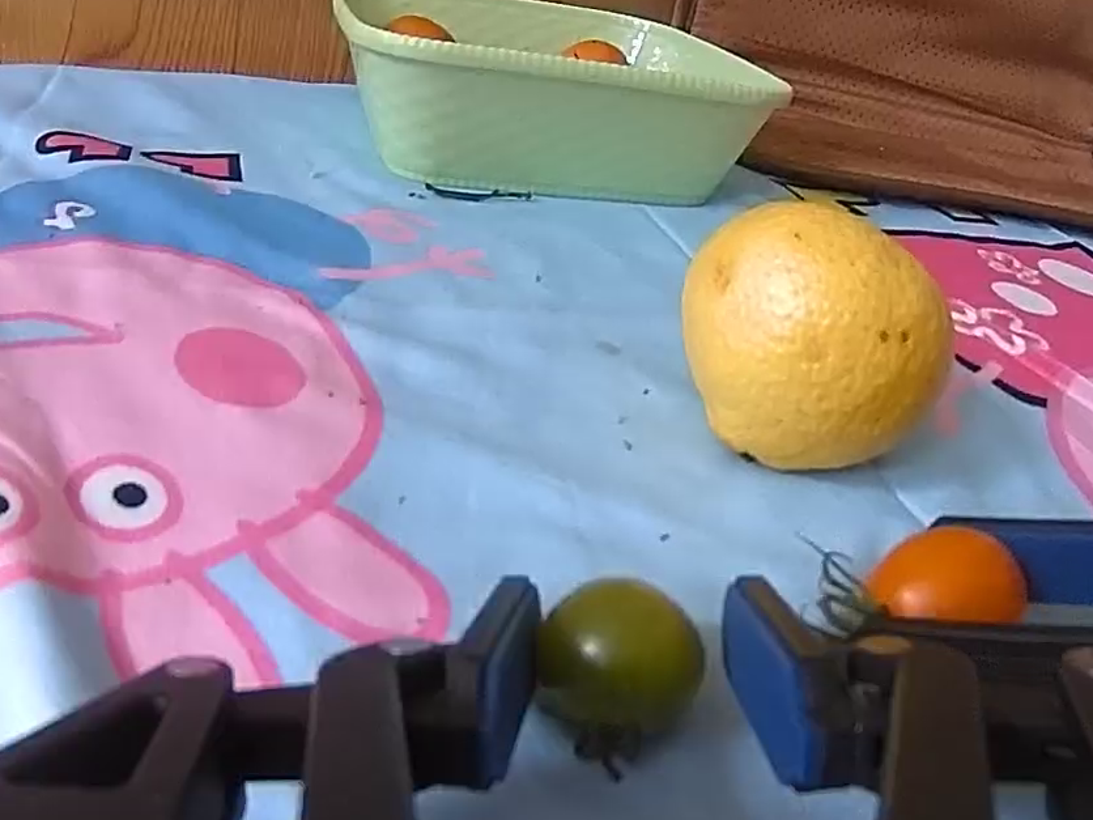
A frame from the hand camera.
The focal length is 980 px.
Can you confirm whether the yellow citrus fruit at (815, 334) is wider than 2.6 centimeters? yes
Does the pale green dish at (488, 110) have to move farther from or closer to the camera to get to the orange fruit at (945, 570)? closer
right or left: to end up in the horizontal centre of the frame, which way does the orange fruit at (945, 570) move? left
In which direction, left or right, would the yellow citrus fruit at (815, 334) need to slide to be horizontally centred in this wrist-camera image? left
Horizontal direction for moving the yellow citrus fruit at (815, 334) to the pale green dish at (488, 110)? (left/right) left
